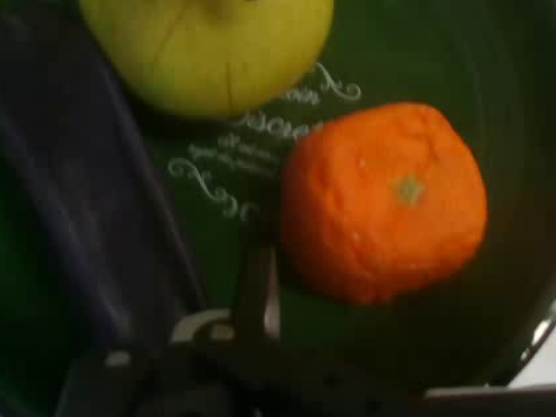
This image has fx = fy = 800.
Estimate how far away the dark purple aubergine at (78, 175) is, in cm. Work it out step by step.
True size ≈ 3.4 cm
Endpoints: (28, 200), (142, 144)
Apparent size = √((142 − 28)² + (200 − 144)²) = 127 px
Distance = focal length × true size / apparent size = 800 × 3.4 / 127 = 21.4 cm
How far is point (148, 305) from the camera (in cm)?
20.5
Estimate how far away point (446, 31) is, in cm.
28.5
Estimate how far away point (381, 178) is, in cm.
21.9
